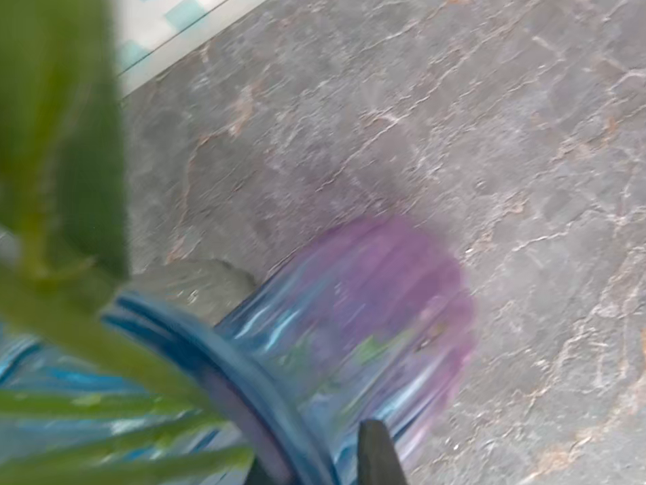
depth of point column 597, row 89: 10.3 in
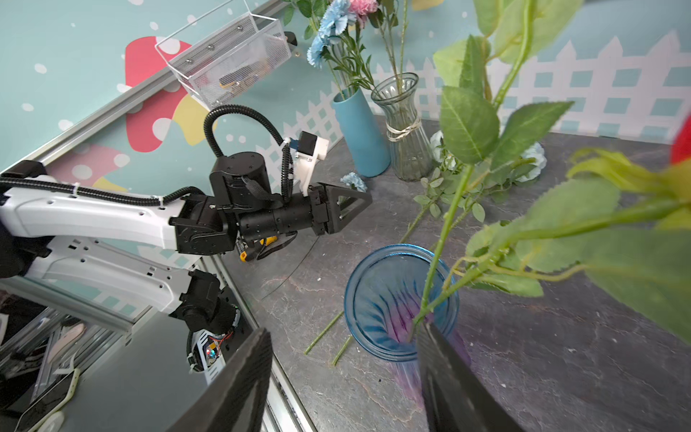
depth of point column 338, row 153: 33.3 in
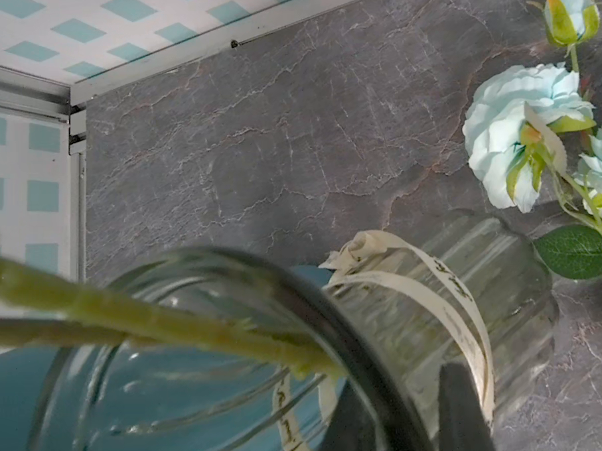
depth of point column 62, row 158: 21.3 in
